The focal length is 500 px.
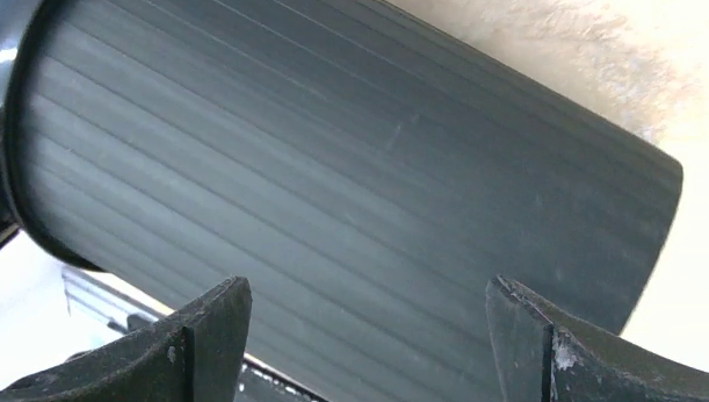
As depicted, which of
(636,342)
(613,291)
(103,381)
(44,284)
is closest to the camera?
(103,381)

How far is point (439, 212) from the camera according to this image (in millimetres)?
190

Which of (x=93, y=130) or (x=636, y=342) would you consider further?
(x=636, y=342)

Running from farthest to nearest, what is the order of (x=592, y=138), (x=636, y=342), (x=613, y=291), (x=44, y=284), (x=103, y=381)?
(x=44, y=284), (x=636, y=342), (x=592, y=138), (x=613, y=291), (x=103, y=381)

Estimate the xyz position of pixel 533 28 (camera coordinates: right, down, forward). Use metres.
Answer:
(0.114, -0.110, 0.321)

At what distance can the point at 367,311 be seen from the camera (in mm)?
198

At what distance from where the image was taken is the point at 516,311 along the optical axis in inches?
4.66

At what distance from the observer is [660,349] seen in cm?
30.9

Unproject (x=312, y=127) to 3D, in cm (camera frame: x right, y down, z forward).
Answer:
(-1.6, -2.9, 19.9)

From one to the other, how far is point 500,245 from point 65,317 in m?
0.884

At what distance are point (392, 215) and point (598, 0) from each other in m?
0.207

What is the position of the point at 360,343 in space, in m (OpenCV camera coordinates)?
(0.002, 0.058, 0.202)

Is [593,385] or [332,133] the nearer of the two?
[593,385]

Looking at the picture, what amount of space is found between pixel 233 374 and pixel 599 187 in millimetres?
147

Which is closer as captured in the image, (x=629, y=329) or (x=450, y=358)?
(x=450, y=358)

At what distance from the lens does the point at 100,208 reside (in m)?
0.226

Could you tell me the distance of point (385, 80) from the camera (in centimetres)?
20.2

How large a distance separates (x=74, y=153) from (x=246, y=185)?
81 mm

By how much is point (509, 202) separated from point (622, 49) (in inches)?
6.70

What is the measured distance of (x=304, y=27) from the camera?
0.693 ft

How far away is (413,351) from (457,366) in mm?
18

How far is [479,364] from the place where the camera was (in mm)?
191

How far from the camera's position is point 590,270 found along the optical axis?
18.0 centimetres
